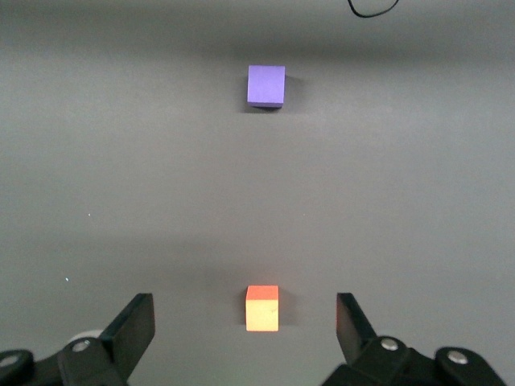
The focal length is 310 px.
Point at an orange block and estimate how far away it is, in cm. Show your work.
Location: (261, 308)
Endpoints: (261, 285), (261, 331)
Size in pixels = 331 - 285 = 46 px
True size ≈ 8.4 cm
Distance from the camera = focal length × true size / size in pixels = 310 × 8.4 / 46 = 56.6 cm
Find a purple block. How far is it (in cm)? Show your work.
Location: (266, 84)
Endpoints: (247, 85), (285, 87)
Size in pixels = √((285 - 247)² + (87 - 85)²) = 38 px
True size ≈ 6.3 cm
Distance from the camera = focal length × true size / size in pixels = 310 × 6.3 / 38 = 51.4 cm
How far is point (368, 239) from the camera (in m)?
0.606
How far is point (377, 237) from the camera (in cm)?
60.5
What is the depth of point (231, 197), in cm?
60.6
